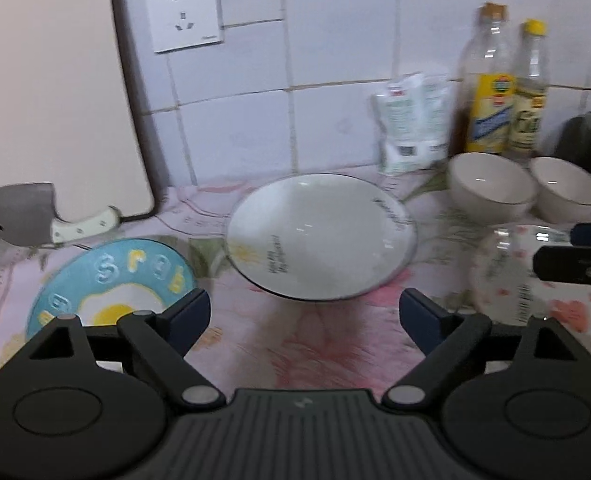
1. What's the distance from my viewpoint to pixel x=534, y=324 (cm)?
8.3 cm.
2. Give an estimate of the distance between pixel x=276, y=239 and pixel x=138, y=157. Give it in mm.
203 mm.
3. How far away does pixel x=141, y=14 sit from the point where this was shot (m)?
0.326 m.
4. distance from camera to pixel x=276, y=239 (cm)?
39.9 cm.
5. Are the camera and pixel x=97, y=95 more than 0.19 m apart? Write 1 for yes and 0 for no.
1
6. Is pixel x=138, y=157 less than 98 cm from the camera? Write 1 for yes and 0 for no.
1
